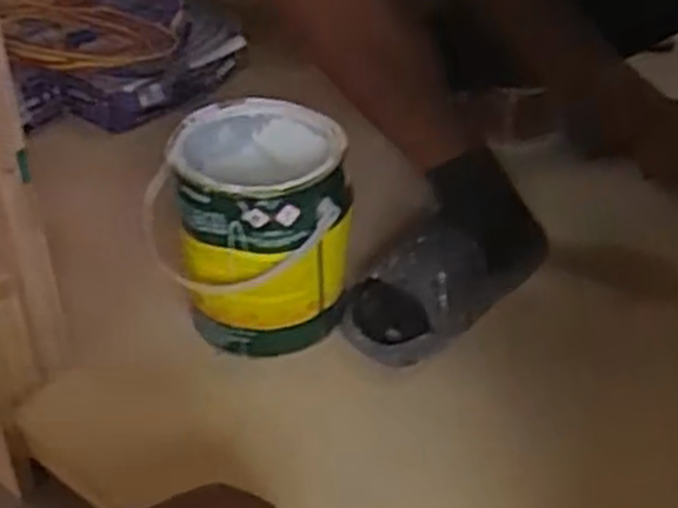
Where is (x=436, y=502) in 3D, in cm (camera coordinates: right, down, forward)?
(8.2, 21.1, 76.4)

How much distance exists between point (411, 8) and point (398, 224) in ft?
0.97

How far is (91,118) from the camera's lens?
1.19m

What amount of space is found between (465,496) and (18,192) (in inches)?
17.70

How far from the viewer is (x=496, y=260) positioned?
0.96 metres

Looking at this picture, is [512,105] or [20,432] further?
[512,105]

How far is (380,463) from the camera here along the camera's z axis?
2.594 ft

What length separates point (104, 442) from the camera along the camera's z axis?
0.83 metres

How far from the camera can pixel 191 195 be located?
31.33 inches

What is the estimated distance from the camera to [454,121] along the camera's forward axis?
122.2cm

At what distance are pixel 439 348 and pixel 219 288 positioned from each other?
223mm

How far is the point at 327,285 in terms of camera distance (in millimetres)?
865

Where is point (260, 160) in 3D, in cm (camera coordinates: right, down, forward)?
(-7.9, -9.4, 91.6)

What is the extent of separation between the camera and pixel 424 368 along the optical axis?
87.0cm

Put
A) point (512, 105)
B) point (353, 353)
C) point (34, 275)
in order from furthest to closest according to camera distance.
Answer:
1. point (512, 105)
2. point (353, 353)
3. point (34, 275)

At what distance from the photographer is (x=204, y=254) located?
2.723ft

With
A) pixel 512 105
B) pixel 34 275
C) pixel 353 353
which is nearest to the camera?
pixel 34 275

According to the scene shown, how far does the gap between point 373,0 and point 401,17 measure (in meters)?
0.04

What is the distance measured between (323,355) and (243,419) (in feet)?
0.34

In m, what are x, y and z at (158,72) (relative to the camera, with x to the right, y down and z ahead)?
(-0.237, -0.239, 1.196)

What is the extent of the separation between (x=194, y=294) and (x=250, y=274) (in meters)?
0.07

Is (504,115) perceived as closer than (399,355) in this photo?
No

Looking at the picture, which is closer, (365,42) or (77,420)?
(77,420)
